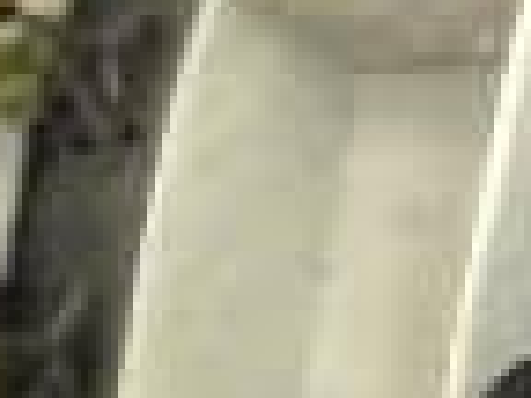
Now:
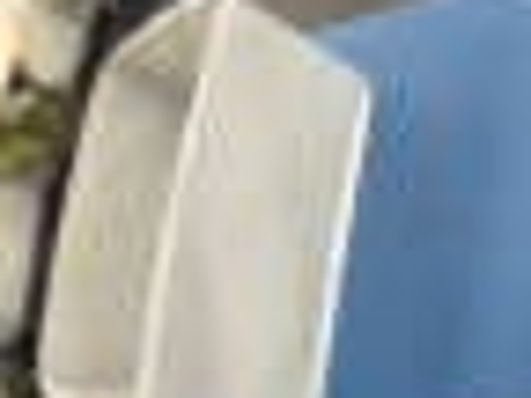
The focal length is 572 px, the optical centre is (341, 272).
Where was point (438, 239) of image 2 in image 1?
out of view
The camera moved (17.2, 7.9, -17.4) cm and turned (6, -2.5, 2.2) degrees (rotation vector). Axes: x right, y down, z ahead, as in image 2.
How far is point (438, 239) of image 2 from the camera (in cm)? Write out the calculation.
Match in image 1: out of view, so can't triangulate
Depth by eye ≈ 42.1 cm
